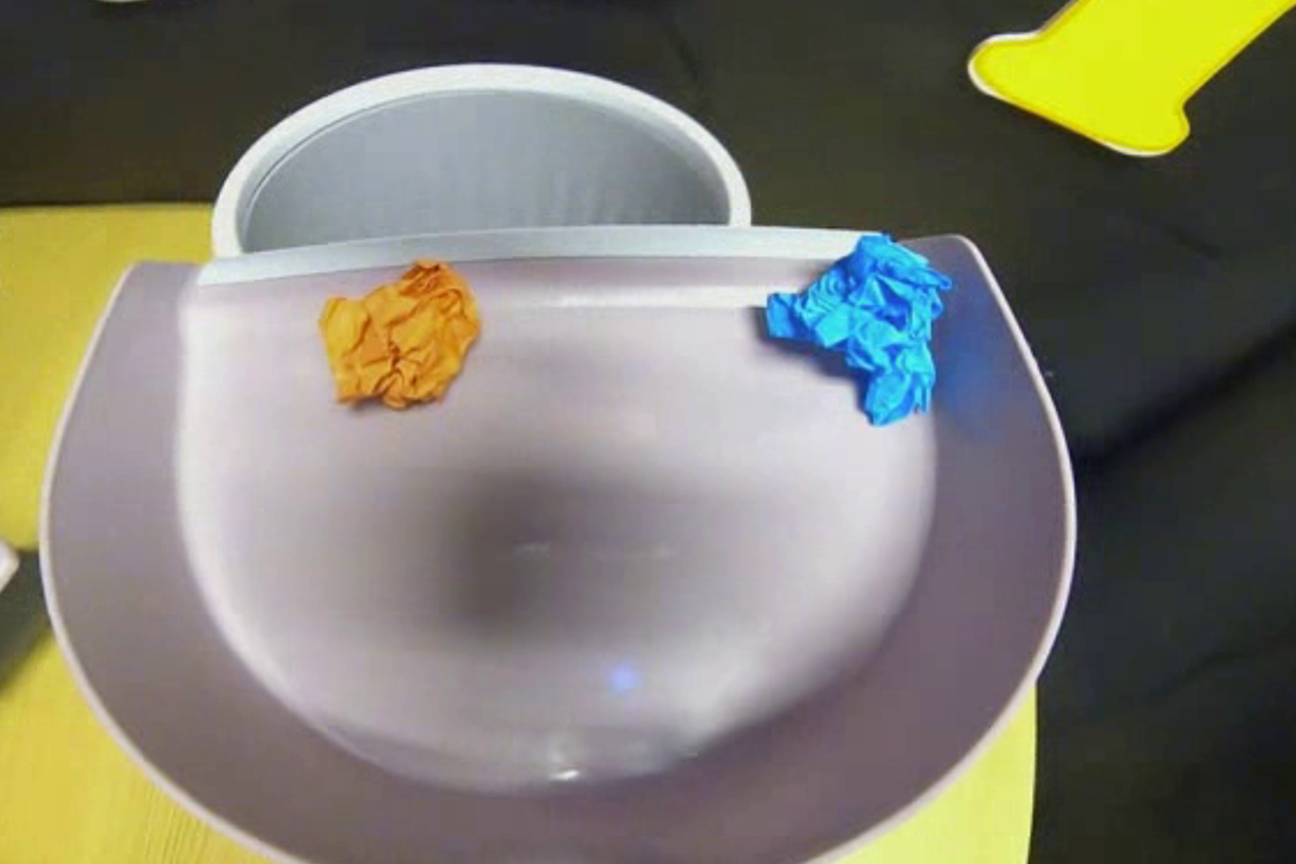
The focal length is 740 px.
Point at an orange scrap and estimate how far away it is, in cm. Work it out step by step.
Location: (400, 331)
Opposite edges: (329, 356), (476, 316)
Apparent span = √((476 − 329)² + (356 − 316)²) = 152 px
Actual span ≈ 3.6 cm
Depth = focal length × actual span / apparent span = 740 × 3.6 / 152 = 17.5 cm
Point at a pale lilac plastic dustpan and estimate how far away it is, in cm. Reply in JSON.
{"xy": [555, 643], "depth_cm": 15.5}
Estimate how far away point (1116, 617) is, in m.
0.575
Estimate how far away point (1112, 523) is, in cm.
59.5
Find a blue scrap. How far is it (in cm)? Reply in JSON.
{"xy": [862, 315], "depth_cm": 15.4}
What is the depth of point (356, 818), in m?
0.120
